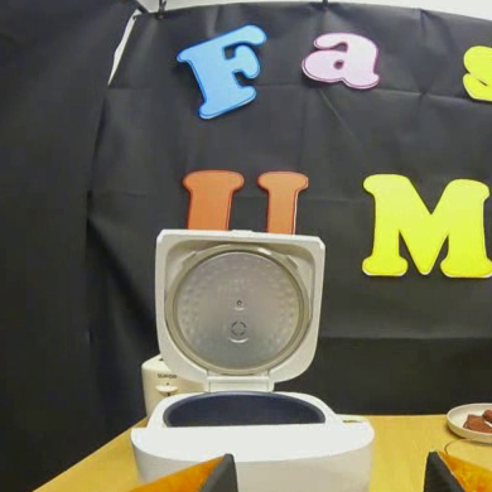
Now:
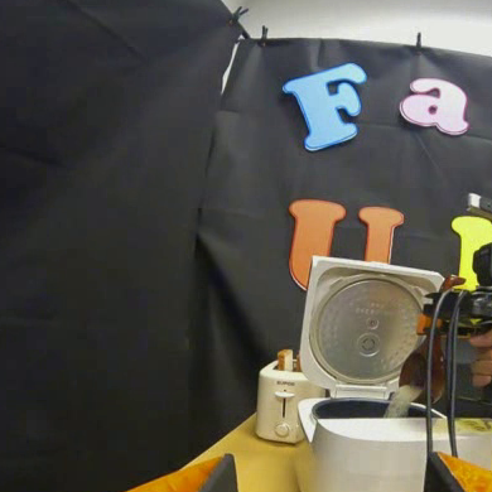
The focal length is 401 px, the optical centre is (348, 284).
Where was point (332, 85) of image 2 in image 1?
[229, 49]
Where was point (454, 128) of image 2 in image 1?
[364, 81]
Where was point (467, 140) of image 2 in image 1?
[379, 94]
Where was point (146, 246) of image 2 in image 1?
[33, 238]
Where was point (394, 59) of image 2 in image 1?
[297, 17]
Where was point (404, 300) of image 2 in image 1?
[276, 273]
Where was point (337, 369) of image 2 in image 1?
[206, 358]
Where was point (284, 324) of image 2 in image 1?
hidden
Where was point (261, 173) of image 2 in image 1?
[154, 148]
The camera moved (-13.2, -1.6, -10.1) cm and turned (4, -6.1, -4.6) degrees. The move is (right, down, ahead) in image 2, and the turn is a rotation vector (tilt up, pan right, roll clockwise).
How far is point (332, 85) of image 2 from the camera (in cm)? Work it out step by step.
Match in image 1: (229, 49)
Lens distortion: too large to triangulate
Depth ≈ 112.2 cm
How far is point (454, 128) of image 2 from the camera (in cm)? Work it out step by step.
Match in image 1: (364, 81)
Lens distortion: too large to triangulate
Depth ≈ 112.2 cm
